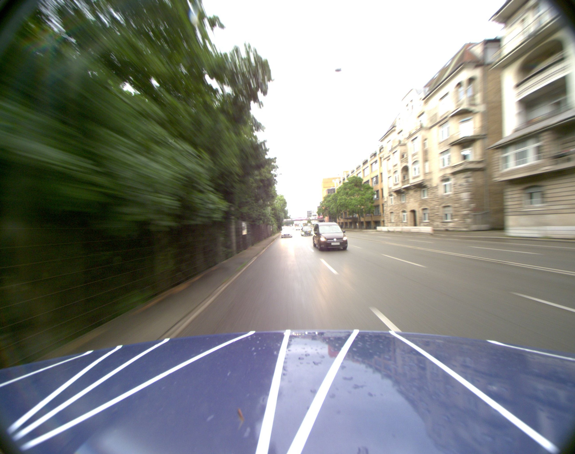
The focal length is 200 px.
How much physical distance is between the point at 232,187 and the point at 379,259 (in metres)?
7.09

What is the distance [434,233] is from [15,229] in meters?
29.4

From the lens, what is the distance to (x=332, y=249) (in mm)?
13851

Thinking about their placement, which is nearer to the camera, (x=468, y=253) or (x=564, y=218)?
(x=468, y=253)

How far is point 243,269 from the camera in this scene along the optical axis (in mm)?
7805

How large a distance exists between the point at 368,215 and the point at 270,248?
171ft

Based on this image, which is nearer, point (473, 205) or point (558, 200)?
point (558, 200)

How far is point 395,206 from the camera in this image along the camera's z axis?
1439 inches

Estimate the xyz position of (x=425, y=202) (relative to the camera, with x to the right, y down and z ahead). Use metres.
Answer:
(19.39, -3.79, 28.67)

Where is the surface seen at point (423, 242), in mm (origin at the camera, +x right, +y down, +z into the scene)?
(10158, 1021, 15178)

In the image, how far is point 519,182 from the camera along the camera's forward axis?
1683 cm

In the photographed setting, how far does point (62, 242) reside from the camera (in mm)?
2622

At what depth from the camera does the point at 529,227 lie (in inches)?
556

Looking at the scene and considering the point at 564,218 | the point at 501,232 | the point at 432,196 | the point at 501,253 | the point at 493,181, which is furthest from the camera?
the point at 432,196

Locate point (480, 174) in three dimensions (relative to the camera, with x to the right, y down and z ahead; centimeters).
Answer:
(2070, -588, 2176)

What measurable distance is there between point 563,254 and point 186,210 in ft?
48.1

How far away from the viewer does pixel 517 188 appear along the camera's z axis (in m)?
17.1

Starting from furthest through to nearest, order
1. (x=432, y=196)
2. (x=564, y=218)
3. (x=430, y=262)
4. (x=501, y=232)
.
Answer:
(x=432, y=196) > (x=501, y=232) > (x=564, y=218) > (x=430, y=262)

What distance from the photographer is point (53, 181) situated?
1.90 meters

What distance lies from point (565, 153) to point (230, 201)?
21.8m

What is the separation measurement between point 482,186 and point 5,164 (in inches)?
1225

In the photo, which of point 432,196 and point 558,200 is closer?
point 558,200

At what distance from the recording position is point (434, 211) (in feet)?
88.4
